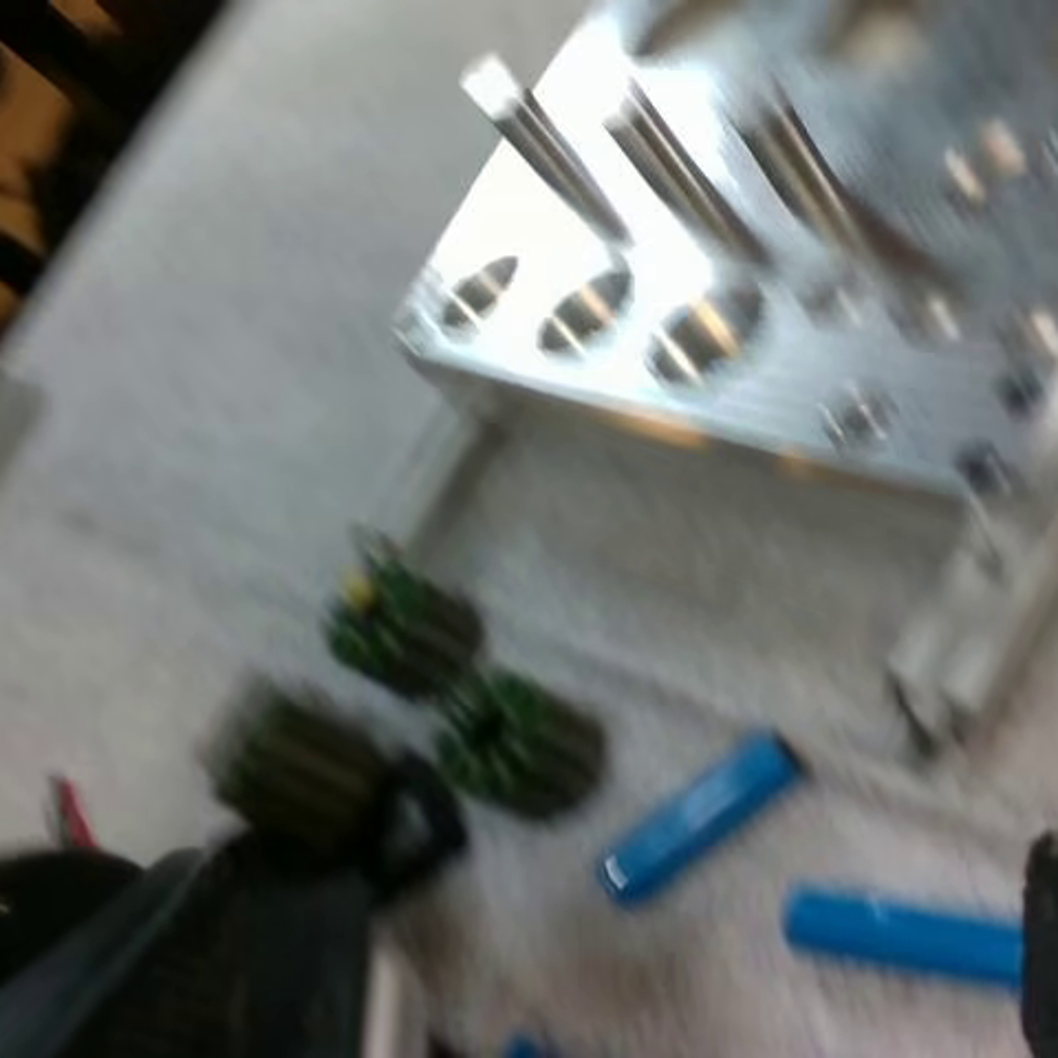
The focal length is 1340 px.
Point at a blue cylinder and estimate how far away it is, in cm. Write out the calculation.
Pixel: (975, 948)
Edge pixels: (899, 968), (910, 907)
Size in pixels = sqrt((910 - 899)^2 + (968 - 907)^2) = 62 px
Physical size ≈ 1.5 cm
Distance from the camera = focal length * physical size / size in pixels = 1340 * 1.5 / 62 = 32.4 cm
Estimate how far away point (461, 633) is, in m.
0.460
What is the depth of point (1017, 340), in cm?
34.2
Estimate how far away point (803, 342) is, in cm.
38.0
